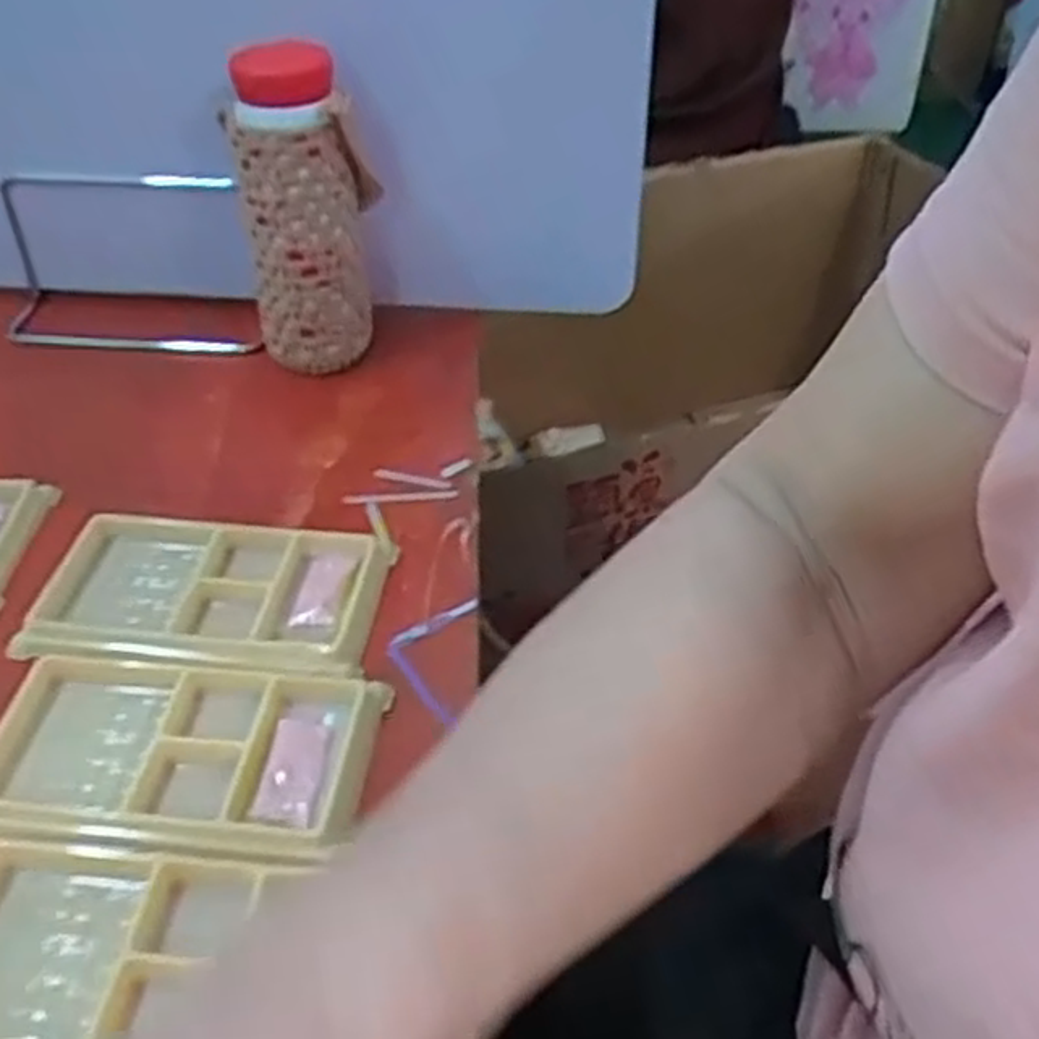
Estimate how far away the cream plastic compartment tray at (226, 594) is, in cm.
45.5
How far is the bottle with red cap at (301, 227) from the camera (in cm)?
55.8
